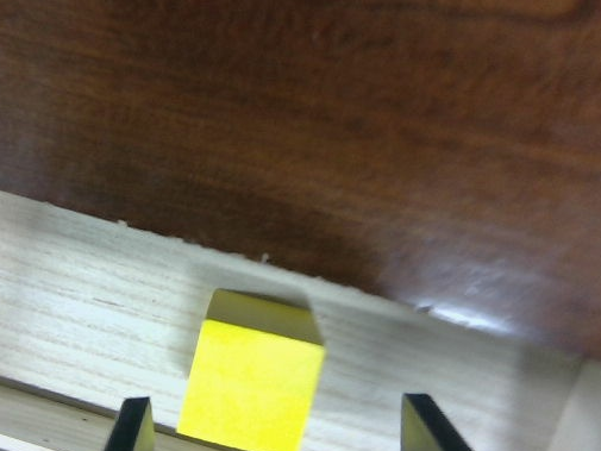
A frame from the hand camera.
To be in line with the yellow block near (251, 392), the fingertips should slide 0.005m to the left.
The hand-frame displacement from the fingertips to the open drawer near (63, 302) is 0.094m to the left, 0.006m up and 0.108m forward.
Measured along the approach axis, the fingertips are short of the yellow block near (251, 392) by 0.057m.
